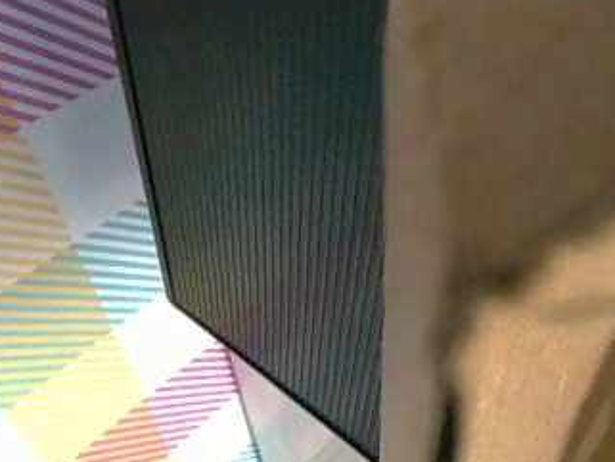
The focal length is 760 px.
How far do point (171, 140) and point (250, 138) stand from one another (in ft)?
0.189

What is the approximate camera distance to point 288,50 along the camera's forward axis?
23.8cm

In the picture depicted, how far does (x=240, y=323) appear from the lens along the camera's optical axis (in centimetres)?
39.7

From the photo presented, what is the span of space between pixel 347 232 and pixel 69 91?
22.3cm

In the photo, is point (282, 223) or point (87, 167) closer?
point (282, 223)

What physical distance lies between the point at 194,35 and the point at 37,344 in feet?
0.969

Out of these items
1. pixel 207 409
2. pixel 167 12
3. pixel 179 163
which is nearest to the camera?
pixel 167 12

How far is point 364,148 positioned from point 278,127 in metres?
0.040

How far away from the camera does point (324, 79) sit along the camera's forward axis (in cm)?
23.3

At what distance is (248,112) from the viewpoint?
0.903 ft

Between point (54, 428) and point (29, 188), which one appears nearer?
point (29, 188)

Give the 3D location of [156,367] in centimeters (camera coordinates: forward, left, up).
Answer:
(59.3, 11.6, -10.6)

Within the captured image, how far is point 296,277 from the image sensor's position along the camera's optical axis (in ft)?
1.063

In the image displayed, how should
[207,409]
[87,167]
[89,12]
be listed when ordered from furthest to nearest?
[207,409]
[87,167]
[89,12]

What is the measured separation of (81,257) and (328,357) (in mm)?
209

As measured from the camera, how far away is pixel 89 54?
0.427 meters

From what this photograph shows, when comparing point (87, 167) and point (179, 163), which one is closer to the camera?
point (179, 163)

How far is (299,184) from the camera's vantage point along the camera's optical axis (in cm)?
27.9

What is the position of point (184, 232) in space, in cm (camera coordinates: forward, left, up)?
(37.7, 5.9, -0.1)

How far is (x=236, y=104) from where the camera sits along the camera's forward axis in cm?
27.7

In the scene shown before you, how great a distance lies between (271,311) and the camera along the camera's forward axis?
0.363 m

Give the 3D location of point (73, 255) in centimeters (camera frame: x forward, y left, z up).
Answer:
(48.2, 14.4, -1.6)

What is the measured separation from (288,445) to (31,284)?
306 millimetres
